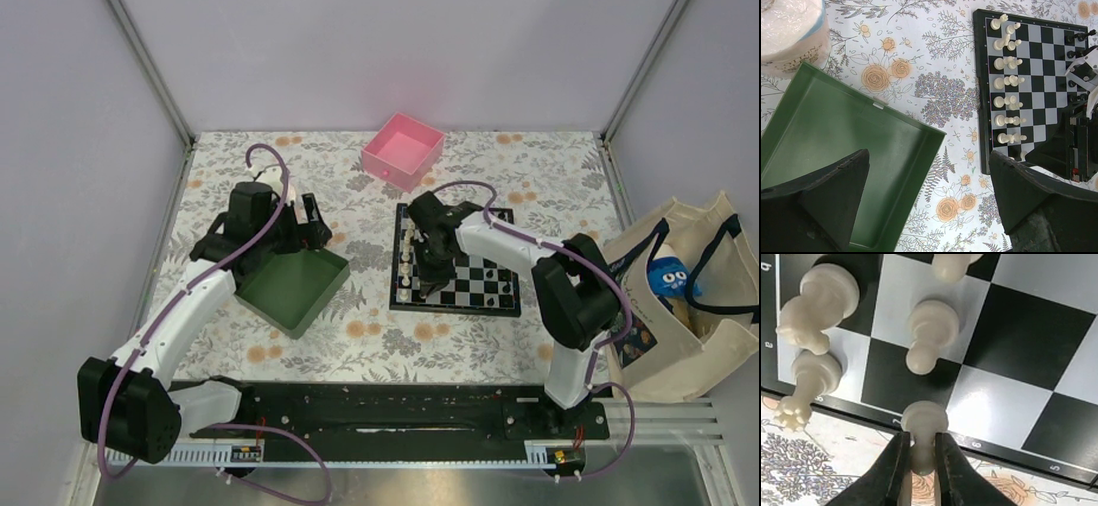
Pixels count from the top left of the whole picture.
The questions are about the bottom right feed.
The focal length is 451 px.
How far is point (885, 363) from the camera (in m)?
0.156
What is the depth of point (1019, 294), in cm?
12.8
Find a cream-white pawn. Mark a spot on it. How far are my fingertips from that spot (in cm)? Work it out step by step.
Where the fingertips would meet: at (920, 445), depth ≈ 14.9 cm
Cream-white pawn: at (924, 419), depth ≈ 15.0 cm
Ahead = object depth - fingertip depth = 15.0 - 14.9 = 0.1 cm
Right of the fingertips ≈ 0.1 cm
Down from the fingertips ≈ -0.9 cm
Distance = √(ahead² + right² + down²) = √(0.1² + 0.1² + (-0.9)²) = 0.9 cm
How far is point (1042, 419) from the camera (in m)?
0.158
